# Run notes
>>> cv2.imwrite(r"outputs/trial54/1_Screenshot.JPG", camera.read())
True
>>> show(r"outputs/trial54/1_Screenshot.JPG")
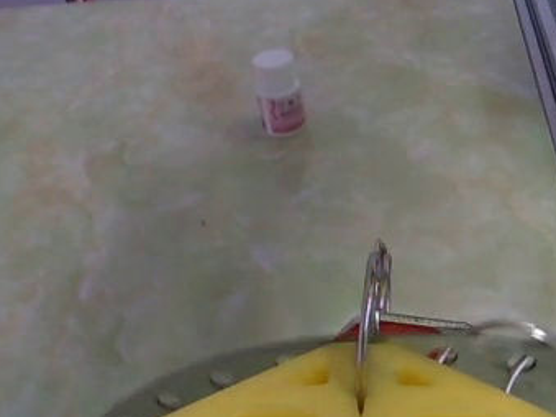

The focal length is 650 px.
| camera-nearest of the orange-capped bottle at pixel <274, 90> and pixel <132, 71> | the orange-capped bottle at pixel <274, 90> |
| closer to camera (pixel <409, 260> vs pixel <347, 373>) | pixel <347, 373> |
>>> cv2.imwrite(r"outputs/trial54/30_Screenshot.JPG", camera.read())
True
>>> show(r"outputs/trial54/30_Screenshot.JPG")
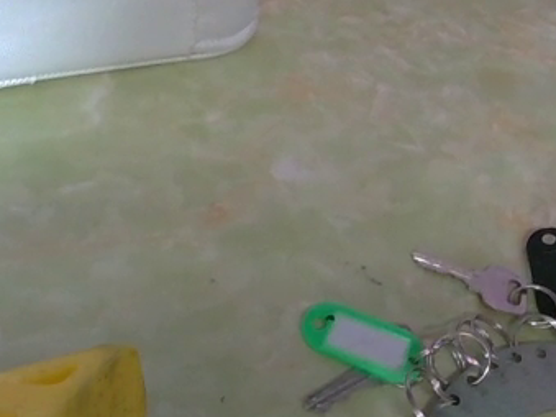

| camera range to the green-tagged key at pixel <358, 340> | 25.5 cm |
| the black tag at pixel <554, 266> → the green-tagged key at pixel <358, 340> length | 10.3 cm |
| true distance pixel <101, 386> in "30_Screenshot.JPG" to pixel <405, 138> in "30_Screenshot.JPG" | 26.7 cm |
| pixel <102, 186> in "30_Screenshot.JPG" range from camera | 28.6 cm |
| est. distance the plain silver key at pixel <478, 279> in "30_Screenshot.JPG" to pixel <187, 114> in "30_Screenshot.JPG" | 15.8 cm |
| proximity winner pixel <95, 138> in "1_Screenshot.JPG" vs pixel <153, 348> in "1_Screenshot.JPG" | pixel <153, 348> in "1_Screenshot.JPG" |
